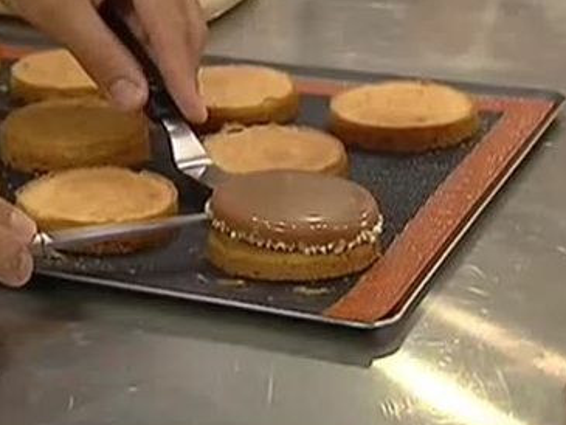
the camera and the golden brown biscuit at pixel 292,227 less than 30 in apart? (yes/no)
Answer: No.
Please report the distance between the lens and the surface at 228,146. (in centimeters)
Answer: 143.3
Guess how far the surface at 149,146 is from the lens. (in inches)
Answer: 57.3
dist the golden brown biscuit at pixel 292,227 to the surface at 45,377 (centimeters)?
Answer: 14.1
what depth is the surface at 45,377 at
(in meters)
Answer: 1.236
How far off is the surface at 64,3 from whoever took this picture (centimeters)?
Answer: 138.9
